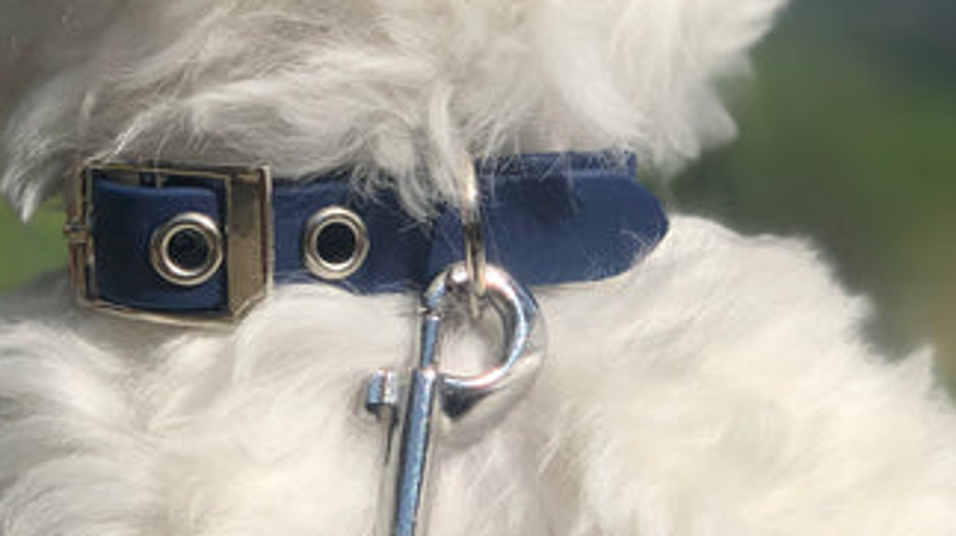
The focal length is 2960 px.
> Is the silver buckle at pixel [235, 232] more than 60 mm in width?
No.
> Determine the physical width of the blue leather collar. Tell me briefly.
17 mm
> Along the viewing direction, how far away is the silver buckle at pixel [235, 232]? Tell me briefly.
The silver buckle at pixel [235, 232] sits about 445 mm away.
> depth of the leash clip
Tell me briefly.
Roughly 422 mm.
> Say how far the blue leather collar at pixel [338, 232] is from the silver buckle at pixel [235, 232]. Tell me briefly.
Just about 16 mm.
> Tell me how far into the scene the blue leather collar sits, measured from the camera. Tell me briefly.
Its depth is about 447 mm.
